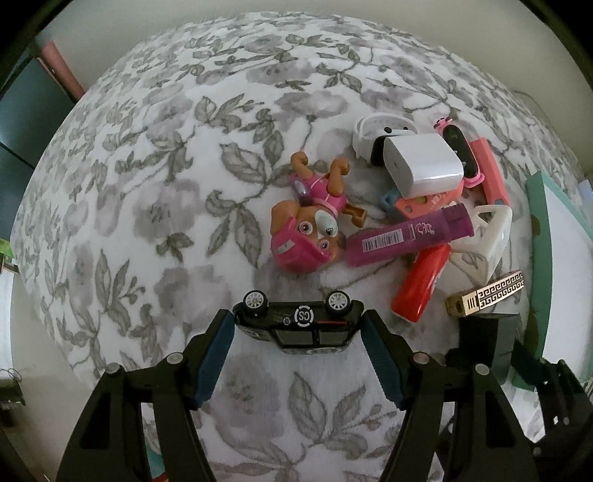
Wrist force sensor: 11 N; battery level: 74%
Between the spot at pixel (330,240) and the spot at pixel (267,210), what's the distance? Give it in inches.
2.1 inches

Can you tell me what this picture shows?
A robot gripper is at a small black toy car on a flower-patterned cloth, with a toy dog and a pile of other small items nearby.

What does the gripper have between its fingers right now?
It has a small black toy car between its fingers.

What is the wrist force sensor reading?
11 N

The spot at pixel (201,170) to the black toy car seen at (304,315), how far? Give it in inches.
5.7 inches

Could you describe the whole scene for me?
The view looks down on a surface covered with a white cloth printed with grey flowers and leaves. Two black gripper fingers reach in from the bottom on either side of a black toy car. Beyond it are a toy dog in pink and a cluster of small objects, including a purple tube, a red cylinder and some white plastic items.

